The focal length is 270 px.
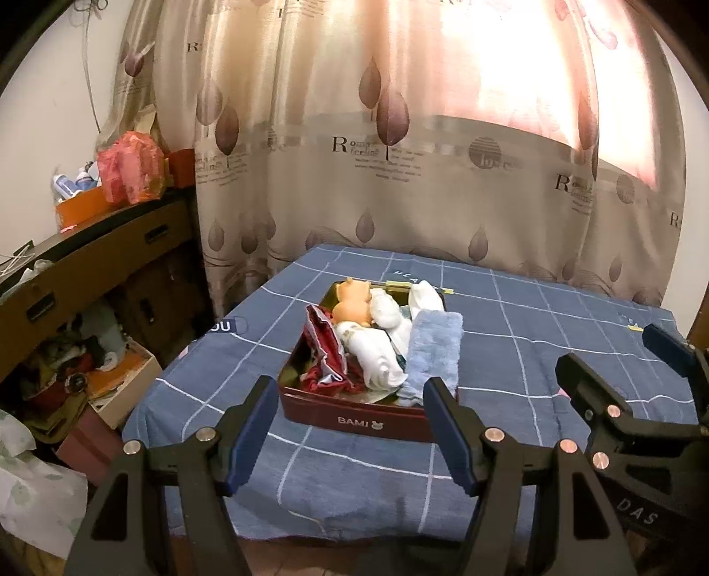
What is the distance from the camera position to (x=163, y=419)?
0.240 metres

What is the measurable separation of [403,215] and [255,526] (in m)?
0.641

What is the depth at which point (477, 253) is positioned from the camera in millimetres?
605

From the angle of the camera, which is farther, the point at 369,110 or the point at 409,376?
the point at 369,110

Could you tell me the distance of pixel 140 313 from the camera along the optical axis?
2.171 feet

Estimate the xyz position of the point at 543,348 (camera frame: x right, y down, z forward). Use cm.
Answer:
(31.4, 6.8, 35.6)

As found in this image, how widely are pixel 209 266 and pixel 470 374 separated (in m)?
0.697

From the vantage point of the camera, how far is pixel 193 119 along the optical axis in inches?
24.23

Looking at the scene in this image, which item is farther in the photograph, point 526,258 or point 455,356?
point 526,258

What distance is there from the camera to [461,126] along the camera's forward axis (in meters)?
0.463

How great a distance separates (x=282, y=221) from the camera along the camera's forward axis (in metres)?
0.685

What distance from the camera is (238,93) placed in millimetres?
500

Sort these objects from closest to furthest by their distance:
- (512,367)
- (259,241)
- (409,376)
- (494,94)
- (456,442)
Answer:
(456,442) < (409,376) < (512,367) < (494,94) < (259,241)

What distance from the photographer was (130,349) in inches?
28.59

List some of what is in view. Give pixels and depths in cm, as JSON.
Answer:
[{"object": "blue checked cloth", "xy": [532, 355], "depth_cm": 34.2}, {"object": "orange plush toy", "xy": [352, 306], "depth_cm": 34.1}, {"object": "red pouch", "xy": [326, 346], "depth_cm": 25.7}, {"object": "red tin", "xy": [355, 419], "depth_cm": 23.8}, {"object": "blue towel", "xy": [432, 350], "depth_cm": 26.4}]

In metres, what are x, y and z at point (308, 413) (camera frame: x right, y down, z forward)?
(-0.039, 0.104, 0.249)

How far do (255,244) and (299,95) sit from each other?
1.542 ft

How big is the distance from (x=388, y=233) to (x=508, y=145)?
0.376m
